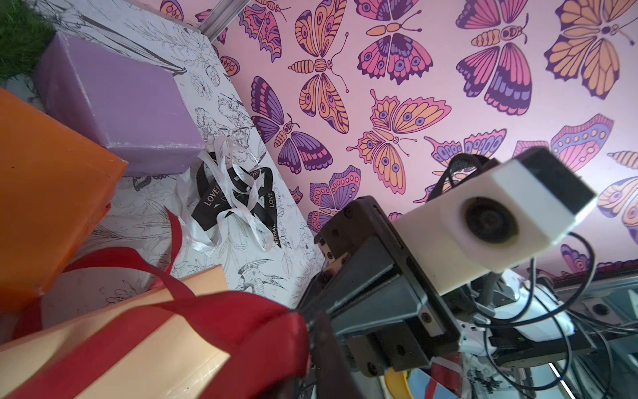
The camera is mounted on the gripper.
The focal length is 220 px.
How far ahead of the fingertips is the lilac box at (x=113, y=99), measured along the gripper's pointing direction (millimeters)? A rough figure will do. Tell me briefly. The lilac box at (x=113, y=99) is 212 millimeters ahead.
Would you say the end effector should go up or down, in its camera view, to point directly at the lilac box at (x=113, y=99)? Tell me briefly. Move up in the image.
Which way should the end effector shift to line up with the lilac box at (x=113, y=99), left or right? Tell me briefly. Pretty sure it's left.
